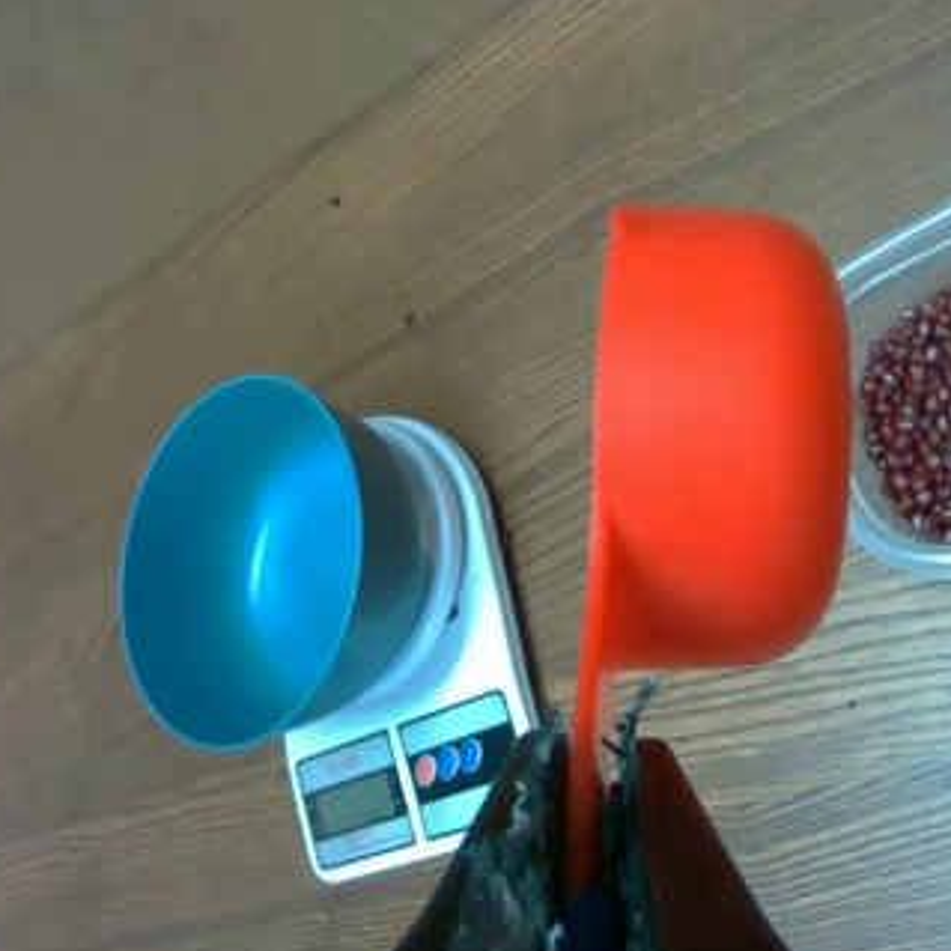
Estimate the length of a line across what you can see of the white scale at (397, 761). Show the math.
Physical size ≈ 19.8 cm
Opposite edges: (373, 871), (477, 476)
Size in pixels = √((477 − 373)² + (871 − 476)²) = 408 px
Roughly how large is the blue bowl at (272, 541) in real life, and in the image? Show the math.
Physical size ≈ 16.7 cm
Opposite edges: (170, 728), (359, 420)
Size in pixels = √((359 − 170)² + (728 − 420)²) = 361 px
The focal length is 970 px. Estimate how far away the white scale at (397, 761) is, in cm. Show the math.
Distance from the camera = focal length × physical size ÷ size in pixels = 970 × 19.8 ÷ 408 = 47.1 cm
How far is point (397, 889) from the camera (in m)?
0.47
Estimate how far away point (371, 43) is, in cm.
55.9
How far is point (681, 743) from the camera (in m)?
0.41
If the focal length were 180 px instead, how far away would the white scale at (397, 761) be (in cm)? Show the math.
Distance from the camera = focal length × physical size ÷ size in pixels = 180 × 19.8 ÷ 408 = 8.7 cm
